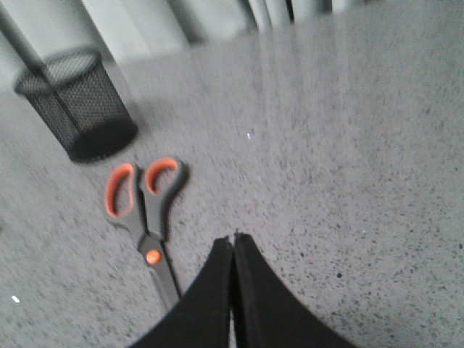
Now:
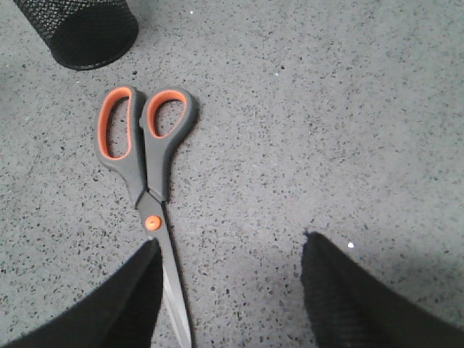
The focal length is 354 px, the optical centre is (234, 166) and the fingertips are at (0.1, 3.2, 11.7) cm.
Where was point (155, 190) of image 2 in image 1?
[154, 232]
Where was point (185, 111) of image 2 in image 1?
[176, 171]
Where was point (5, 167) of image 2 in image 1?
[25, 242]
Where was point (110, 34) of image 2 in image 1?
[114, 132]
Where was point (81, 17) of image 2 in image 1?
[91, 129]
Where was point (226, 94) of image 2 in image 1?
[209, 155]
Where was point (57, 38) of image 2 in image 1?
[73, 145]
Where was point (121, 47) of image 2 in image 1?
[123, 141]
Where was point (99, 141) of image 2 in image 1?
[106, 206]
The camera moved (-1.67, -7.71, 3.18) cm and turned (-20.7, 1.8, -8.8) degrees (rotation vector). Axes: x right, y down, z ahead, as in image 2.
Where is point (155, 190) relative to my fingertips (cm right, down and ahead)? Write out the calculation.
In image 1: (154, 232)
Lens distortion: small
Without the rotation = (154, 232) rotated by (20.7, -1.8, 8.8) degrees = (142, 89)
Parallax in y = 89 - 190 = -101 px
Pixels from centre = 89 - 166 = -77 px
Depth = (focal length · move down - pixels from centre · move ahead) / parallax = (354 · (-7.71) - (-77) · 3.18) / (-101) = (-2729.34 - (-244.86)) / (-101) = -2484.48 / (-101) = 24.6 cm
Right of the camera = (x - centre x) · depth / focal length = (155 - 234) · 24.6 / 354 = -5.5 cm
Down from the camera = (y - centre y) · depth / focal length = (190 - 166) · 24.6 / 354 = 1.7 cm
From the fingertips = (right, down, depth) - fingertips = (-5.5, 1.7, 24.6) - (0.1, 3.2, 11.7) = (-5.6, -1.5, 12.9) cm
Between the fingers? no
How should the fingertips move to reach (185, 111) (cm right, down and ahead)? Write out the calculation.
In image 1: (176, 171)
Lens distortion: small
Without the rotation = (176, 171) rotated by (20.7, -1.8, 8.8) degrees = (170, 27)
Parallax in y = 27 - 111 = -84 px
Pixels from centre = 27 - 166 = -139 px
Depth = (focal length · move down - pixels from centre · move ahead) / parallax = (354 · (-7.71) - (-139) · 3.18) / (-84) = (-2729.34 - (-442.02)) / (-84) = -2287.32 / (-84) = 27.2 cm
Right of the camera = (x - centre x) · depth / focal length = (185 - 234) · 27.2 / 354 = -3.8 cm
Down from the camera = (y - centre y) · depth / focal length = (111 - 166) · 27.2 / 354 = -4.2 cm
From the fingertips = (right, down, depth) - fingertips = (-3.8, -4.2, 27.2) - (0.1, 3.2, 11.7) = (-3.9, -7.4, 15.5) cm
Between the fingers? no
